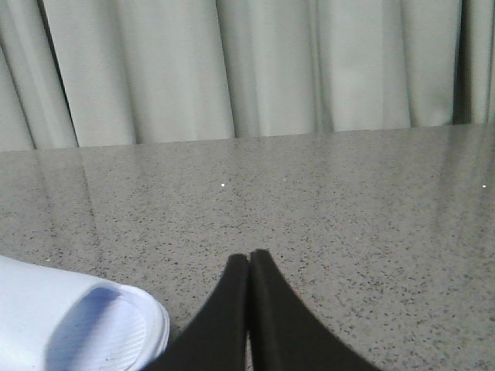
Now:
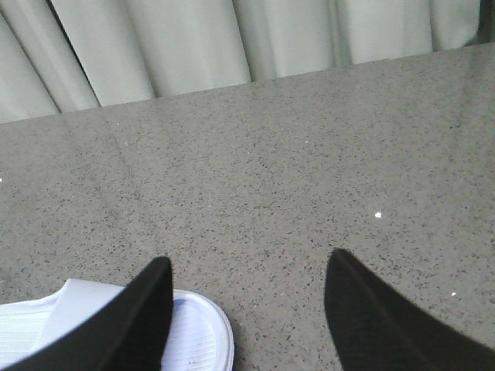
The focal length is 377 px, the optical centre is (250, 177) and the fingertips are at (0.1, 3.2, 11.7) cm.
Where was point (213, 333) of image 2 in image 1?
[144, 330]
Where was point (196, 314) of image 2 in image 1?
[130, 308]
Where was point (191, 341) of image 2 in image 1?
[115, 338]
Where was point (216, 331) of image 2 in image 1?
[149, 326]
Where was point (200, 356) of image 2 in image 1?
[122, 353]
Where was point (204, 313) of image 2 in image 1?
[140, 307]
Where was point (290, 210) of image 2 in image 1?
[260, 230]
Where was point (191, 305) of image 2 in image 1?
[125, 299]
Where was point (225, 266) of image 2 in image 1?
[177, 275]
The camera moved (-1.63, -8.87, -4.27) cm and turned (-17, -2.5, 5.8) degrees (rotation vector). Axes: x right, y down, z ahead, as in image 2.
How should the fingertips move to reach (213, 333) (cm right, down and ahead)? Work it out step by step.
In image 1: (144, 330)
Lens distortion: small
Without the rotation = (144, 330) rotated by (17, 2.5, -5.8) degrees = (178, 218)
Disparity in y = 218 − 333 = -115 px
Pixels from centre = 218 − 177 = 41 px
Depth = (focal length × move down − pixels from centre × move ahead) ÷ disparity = (377 × (-8.87) − 41 × (-4.27)) ÷ (-115) = (-3343.99 − (-175.07)) ÷ (-115) = -3168.92 ÷ (-115) = 27.6 cm
Right of the camera = (x − centre x) × depth ÷ focal length = (213 − 250) × 27.6 ÷ 377 = -2.7 cm
Down from the camera = (y − centre y) × depth ÷ focal length = (333 − 177) × 27.6 ÷ 377 = 11.4 cm
Offset = (right, down, depth) − fingertips = (-2.7, 11.4, 27.6) − (0.1, 3.2, 11.7) = (-2.8, 8.2, 15.9) cm
Between the fingers? no
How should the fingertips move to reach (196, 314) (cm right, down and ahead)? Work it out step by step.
In image 1: (130, 308)
Lens distortion: small
Without the rotation = (130, 308) rotated by (17, 2.5, -5.8) degrees = (162, 200)
Disparity in y = 200 − 314 = -114 px
Pixels from centre = 200 − 177 = 23 px
Depth = (focal length × move down − pixels from centre × move ahead) ÷ disparity = (377 × (-8.87) − 23 × (-4.27)) ÷ (-114) = (-3343.99 − (-98.21)) ÷ (-114) = -3245.78 ÷ (-114) = 28.5 cm
Right of the camera = (x − centre x) × depth ÷ focal length = (196 − 250) × 28.5 ÷ 377 = -4.1 cm
Down from the camera = (y − centre y) × depth ÷ focal length = (314 − 177) × 28.5 ÷ 377 = 10.4 cm
Offset = (right, down, depth) − fingertips = (-4.1, 10.4, 28.5) − (0.1, 3.2, 11.7) = (-4.2, 7.2, 16.8) cm
Between the fingers? no
